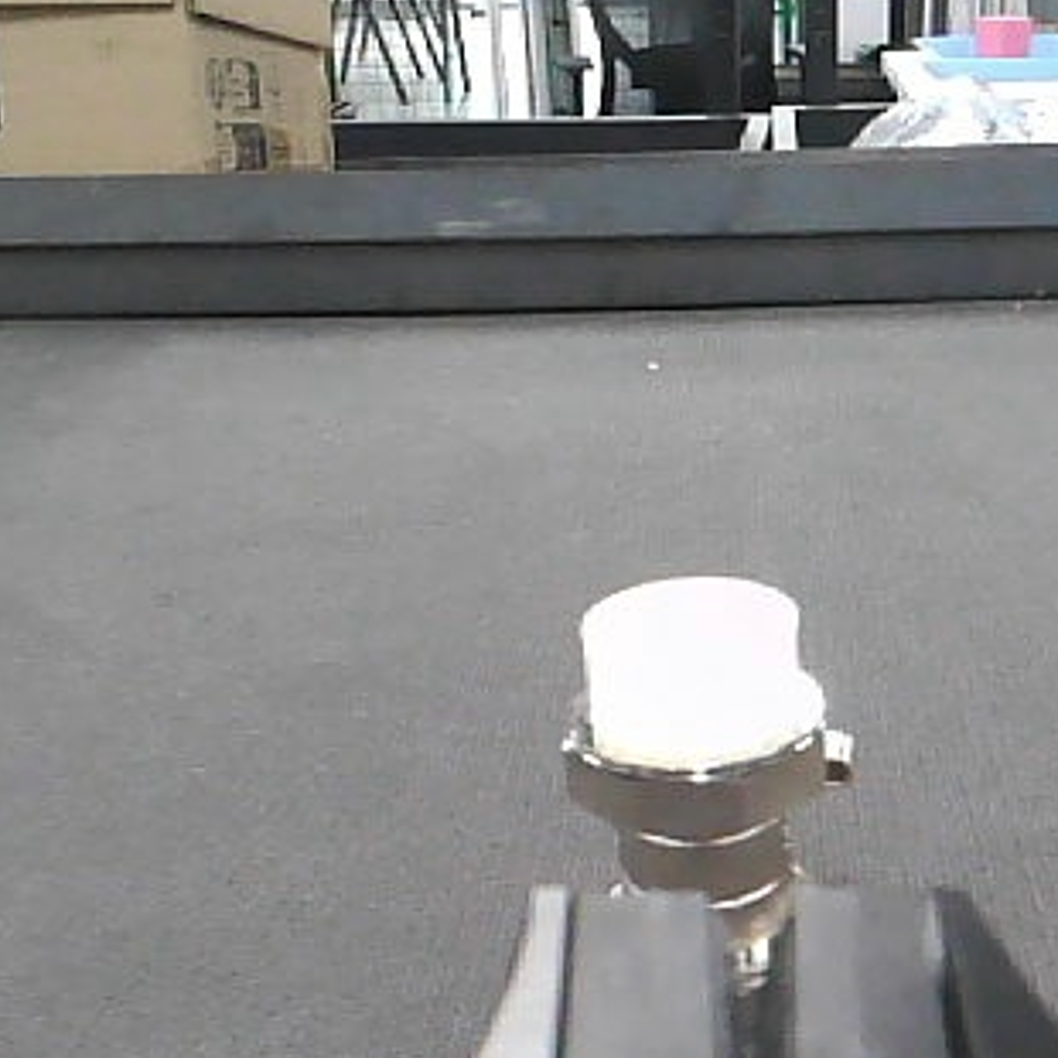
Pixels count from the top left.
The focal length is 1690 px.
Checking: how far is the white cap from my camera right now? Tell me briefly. The depth is 0.298 m.
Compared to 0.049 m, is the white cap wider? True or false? False
